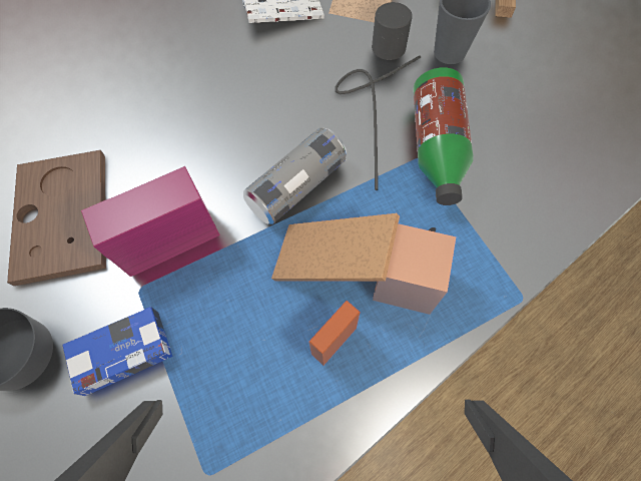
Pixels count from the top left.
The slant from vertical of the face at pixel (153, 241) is 0 deg.
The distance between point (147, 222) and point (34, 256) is 0.186 m.
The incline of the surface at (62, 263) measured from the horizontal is 0 deg.
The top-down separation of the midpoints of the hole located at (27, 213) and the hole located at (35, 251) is 0.057 m.
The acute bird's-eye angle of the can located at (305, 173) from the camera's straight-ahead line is 47 deg.
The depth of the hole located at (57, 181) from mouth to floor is 0.004 m.
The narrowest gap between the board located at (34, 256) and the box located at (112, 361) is 0.080 m.
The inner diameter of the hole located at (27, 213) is 0.026 m.
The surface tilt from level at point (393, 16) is 0 deg.
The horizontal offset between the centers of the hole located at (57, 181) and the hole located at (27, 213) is 0.054 m.
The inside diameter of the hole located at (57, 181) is 0.045 m.
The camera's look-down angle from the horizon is 66 deg.
